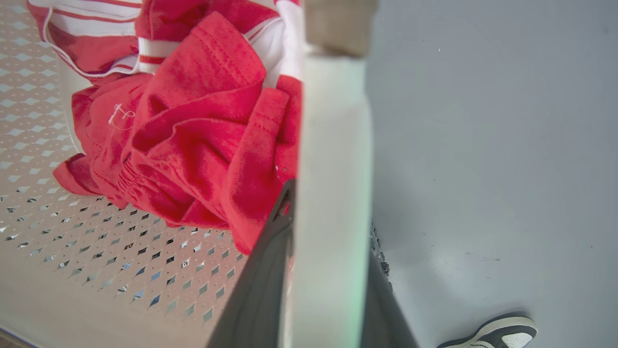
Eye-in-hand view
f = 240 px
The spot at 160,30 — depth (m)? The depth is 0.152 metres.
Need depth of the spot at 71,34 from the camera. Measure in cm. Close to 19.8 centimetres.
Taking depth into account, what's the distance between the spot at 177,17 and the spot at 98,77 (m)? It comes to 0.107 metres.
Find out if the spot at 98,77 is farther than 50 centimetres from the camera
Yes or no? no
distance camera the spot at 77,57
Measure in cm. About 20.2 centimetres.
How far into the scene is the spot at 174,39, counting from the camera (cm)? 15.8 centimetres or so.
